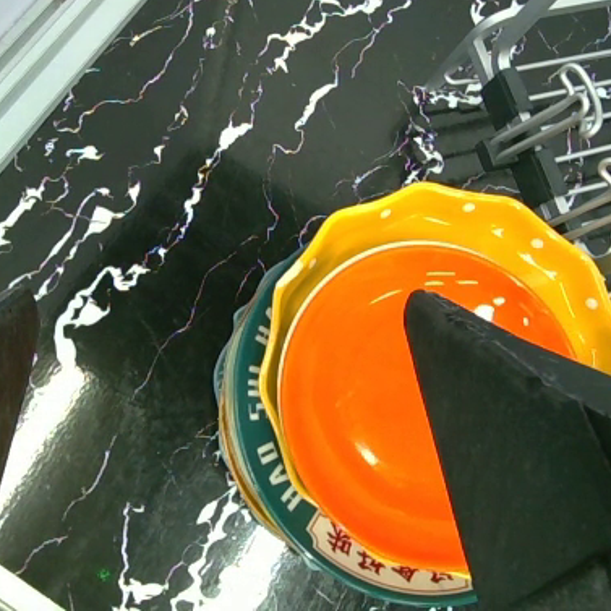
hand lateral shift for the teal plate near <326, 546> (cm) = right by 4.7
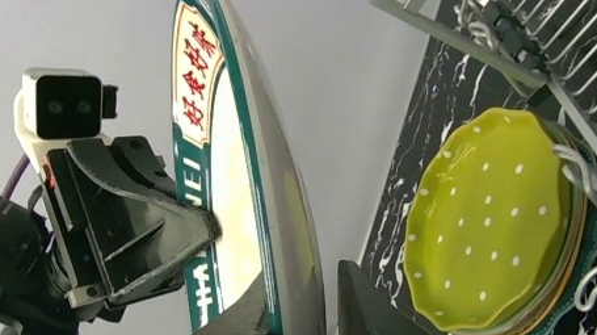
hand lateral shift for the yellow plate near <487, 229> (cm) = right by 14.4
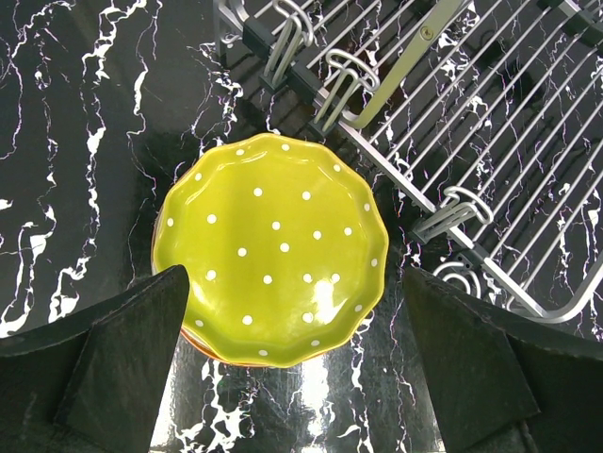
hand lateral shift for the yellow plate near <273, 226> (cm) = left by 2.5
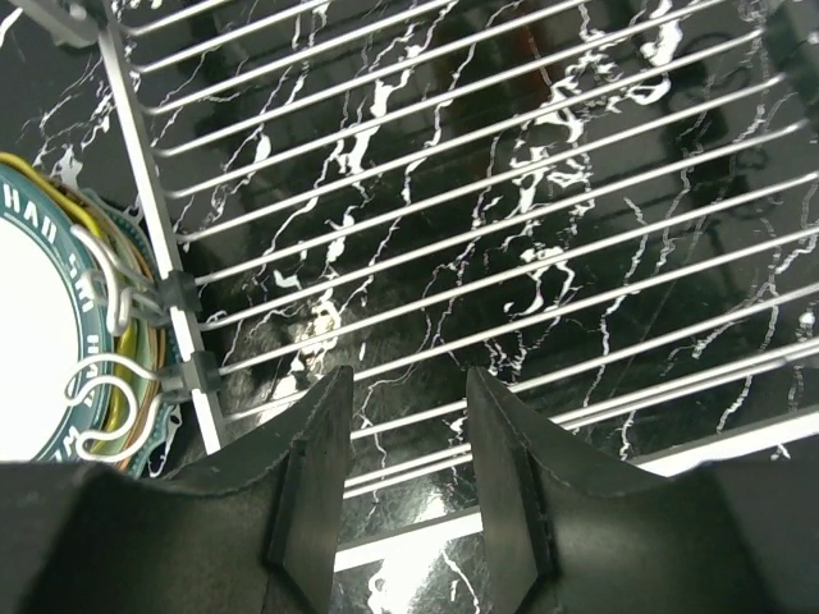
hand lateral shift for the teal plate near <53, 325> (cm) = left by 17.8
